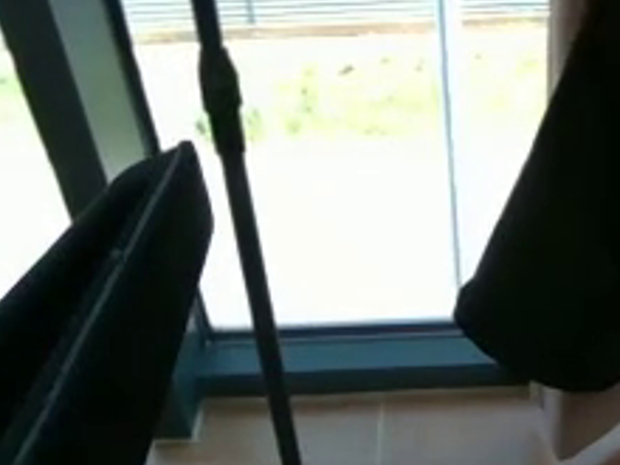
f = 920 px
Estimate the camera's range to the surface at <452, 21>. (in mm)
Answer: Approx. 1160 millimeters.
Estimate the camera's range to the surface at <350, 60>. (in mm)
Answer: Approx. 1222 millimeters.
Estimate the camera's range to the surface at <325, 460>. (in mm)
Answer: Approx. 1489 millimeters.
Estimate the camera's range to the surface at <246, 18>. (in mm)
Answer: Approx. 1203 millimeters.
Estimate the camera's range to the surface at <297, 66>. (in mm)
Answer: Approx. 1241 millimeters.
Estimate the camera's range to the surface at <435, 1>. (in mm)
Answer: Approx. 1146 millimeters.
